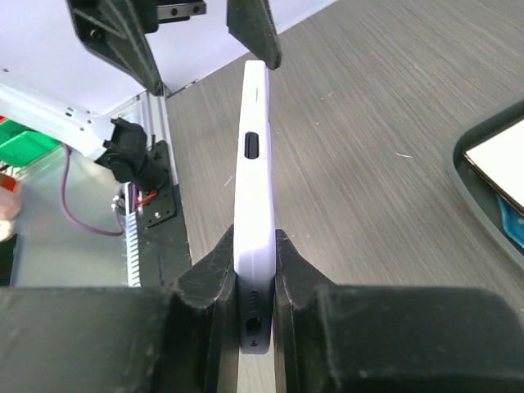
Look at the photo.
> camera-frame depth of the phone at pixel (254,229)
about 9.1 cm
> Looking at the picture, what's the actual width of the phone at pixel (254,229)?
about 1.2 cm
